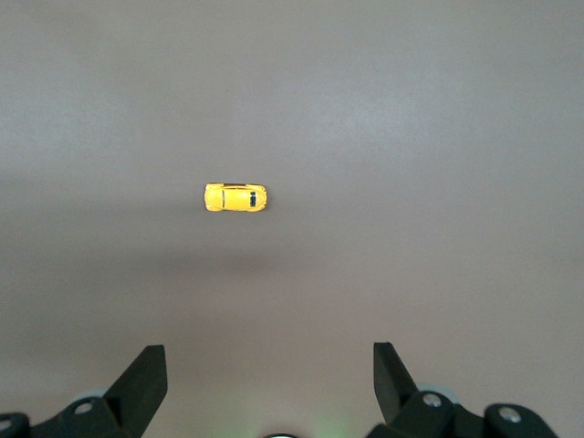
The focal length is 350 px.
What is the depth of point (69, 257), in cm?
65.2
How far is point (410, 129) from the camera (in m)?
0.59
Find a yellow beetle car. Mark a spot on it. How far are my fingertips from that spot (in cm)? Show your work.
Where the fingertips would meet: pixel (270, 349), depth ≈ 16.4 cm
Yellow beetle car: pixel (222, 196), depth ≈ 57.9 cm
Ahead = object depth - fingertip depth = 57.9 - 16.4 = 41.5 cm
Right of the fingertips ≈ -10.7 cm
Down from the fingertips ≈ -9.9 cm
Total distance = √(ahead² + right² + down²) = √(41.5² + (-10.7)² + (-9.9)²) = 44.0 cm
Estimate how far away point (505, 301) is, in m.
0.64
